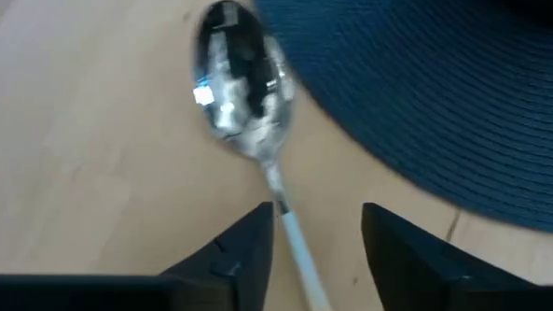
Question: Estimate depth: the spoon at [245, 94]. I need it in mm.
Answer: 129 mm.

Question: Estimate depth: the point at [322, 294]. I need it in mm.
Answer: 132 mm.

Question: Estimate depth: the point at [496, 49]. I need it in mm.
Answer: 173 mm.

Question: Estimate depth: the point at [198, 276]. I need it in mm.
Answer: 55 mm.

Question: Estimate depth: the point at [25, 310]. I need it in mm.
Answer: 36 mm.

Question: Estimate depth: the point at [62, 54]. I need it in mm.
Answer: 144 mm.

